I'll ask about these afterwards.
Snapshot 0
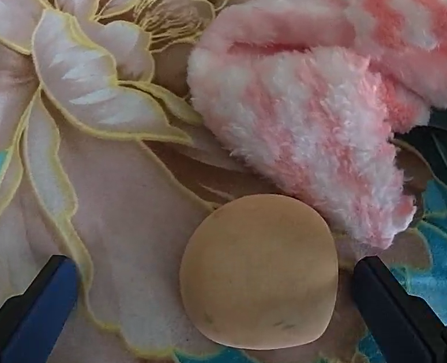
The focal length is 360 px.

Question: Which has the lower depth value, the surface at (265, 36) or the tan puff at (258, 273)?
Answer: tan puff at (258, 273)

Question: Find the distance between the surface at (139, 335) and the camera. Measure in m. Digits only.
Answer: 0.105

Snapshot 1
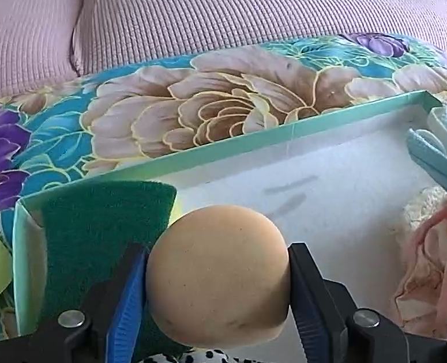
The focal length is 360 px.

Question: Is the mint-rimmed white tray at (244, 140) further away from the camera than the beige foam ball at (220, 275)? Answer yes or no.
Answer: Yes

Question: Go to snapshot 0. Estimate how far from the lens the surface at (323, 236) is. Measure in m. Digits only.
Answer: 0.106

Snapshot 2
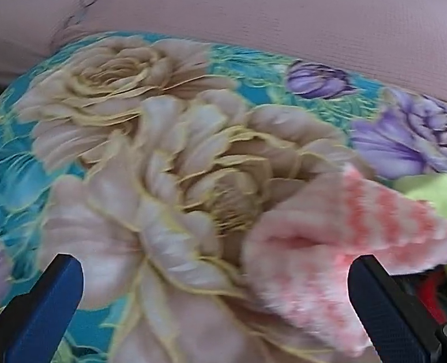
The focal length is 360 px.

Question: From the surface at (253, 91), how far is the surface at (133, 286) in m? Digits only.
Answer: 0.216

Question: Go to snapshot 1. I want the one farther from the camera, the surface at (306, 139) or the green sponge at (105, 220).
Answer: surface at (306, 139)

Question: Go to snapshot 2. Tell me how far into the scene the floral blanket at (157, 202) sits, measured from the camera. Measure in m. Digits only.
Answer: 0.262

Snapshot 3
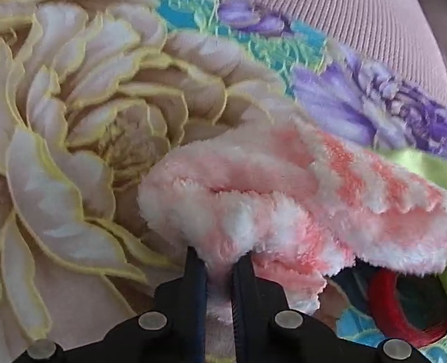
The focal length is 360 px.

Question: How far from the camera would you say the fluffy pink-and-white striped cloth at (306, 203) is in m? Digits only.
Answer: 0.125

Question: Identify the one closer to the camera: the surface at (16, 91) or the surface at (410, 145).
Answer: surface at (16, 91)

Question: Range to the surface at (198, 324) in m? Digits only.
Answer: 0.083

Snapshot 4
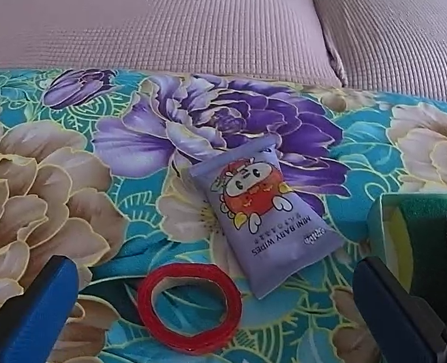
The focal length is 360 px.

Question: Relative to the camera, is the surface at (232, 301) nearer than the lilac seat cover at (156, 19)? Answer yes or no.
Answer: Yes

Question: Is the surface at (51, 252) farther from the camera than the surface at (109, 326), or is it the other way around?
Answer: surface at (51, 252)

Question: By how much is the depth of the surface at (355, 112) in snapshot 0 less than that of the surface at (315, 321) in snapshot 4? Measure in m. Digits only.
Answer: 0.090

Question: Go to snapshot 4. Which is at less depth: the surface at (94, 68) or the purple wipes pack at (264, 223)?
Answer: purple wipes pack at (264, 223)

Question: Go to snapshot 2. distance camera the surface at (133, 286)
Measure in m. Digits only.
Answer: 0.225

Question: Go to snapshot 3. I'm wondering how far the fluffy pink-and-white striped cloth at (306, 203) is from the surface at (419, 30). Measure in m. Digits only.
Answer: 0.435

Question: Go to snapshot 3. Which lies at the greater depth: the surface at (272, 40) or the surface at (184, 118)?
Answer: surface at (272, 40)

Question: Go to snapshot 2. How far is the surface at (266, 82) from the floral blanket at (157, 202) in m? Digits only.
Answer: 0.172

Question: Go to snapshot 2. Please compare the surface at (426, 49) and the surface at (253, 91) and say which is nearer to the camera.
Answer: surface at (253, 91)

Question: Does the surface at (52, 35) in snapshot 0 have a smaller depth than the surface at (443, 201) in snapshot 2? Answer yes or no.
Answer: Yes

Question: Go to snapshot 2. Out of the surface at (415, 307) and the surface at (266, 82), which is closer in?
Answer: surface at (415, 307)

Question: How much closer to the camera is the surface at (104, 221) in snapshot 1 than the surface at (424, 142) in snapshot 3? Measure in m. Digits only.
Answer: 0.088

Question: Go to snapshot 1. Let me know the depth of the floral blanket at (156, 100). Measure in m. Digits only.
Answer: 0.270

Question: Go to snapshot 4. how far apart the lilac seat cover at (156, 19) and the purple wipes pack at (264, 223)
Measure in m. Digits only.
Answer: 0.340

